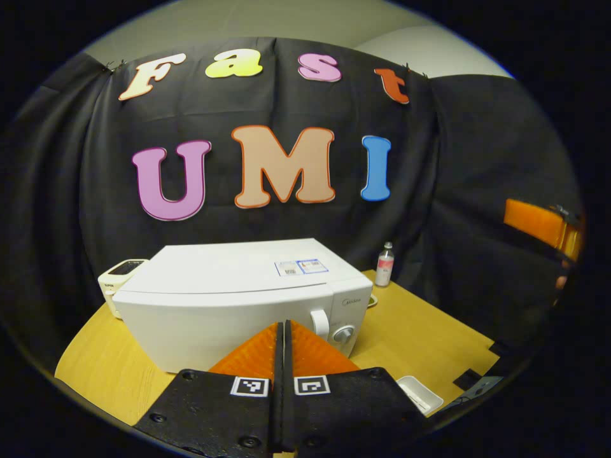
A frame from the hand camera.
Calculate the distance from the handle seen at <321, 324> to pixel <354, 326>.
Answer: 90 mm
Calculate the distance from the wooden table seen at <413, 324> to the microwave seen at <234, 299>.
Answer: 492 mm
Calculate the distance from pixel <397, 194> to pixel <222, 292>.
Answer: 758 mm
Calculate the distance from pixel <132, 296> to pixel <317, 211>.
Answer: 597 mm
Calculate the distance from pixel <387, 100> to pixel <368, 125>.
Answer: 231 mm
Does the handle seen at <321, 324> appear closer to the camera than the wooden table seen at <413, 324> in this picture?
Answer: yep
